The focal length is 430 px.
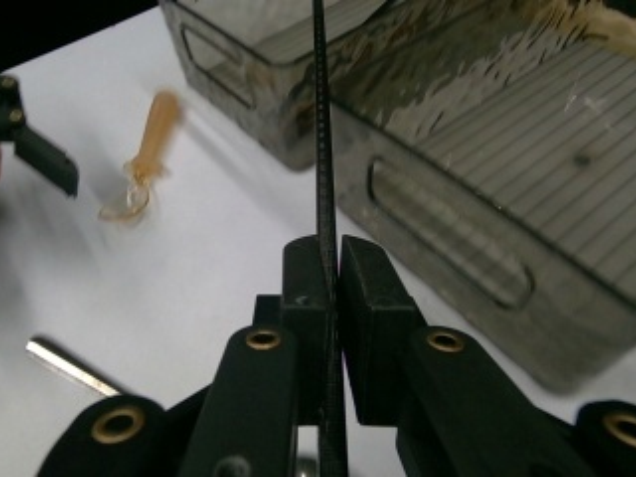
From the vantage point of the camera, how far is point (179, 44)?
30.2 cm

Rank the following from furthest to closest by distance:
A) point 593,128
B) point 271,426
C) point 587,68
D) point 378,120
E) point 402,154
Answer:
point 587,68 → point 593,128 → point 378,120 → point 402,154 → point 271,426

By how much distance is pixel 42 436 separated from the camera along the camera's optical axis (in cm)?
18.7

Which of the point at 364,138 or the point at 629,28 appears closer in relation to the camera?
the point at 364,138

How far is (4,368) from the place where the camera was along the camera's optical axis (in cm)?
20.8

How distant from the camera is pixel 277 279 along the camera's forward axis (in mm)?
229

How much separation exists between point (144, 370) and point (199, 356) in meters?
0.028

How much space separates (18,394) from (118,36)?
13.45 inches

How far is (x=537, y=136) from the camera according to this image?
0.912ft

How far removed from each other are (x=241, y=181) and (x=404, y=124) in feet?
0.347

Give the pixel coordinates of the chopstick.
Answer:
(320, 118)

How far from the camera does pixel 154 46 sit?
0.385 m

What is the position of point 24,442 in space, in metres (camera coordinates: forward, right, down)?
(0.186, -0.134, 0.093)

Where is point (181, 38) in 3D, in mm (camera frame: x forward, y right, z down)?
(292, -95, -139)

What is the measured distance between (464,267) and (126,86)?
12.18 inches

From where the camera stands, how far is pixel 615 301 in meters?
0.132

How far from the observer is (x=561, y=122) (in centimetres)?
28.4

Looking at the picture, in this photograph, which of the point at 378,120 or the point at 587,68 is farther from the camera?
the point at 587,68
